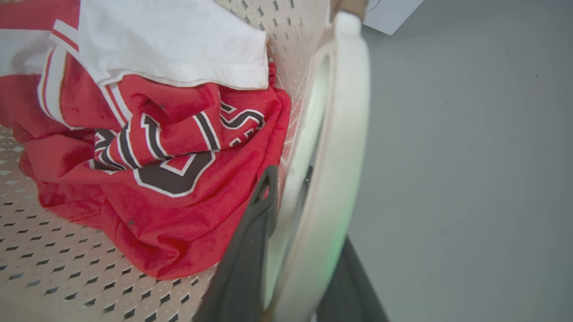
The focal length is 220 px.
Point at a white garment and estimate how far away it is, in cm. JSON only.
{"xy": [176, 41], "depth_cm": 16.2}
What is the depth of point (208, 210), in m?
0.166
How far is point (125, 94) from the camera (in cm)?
15.9
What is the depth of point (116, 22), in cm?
15.2
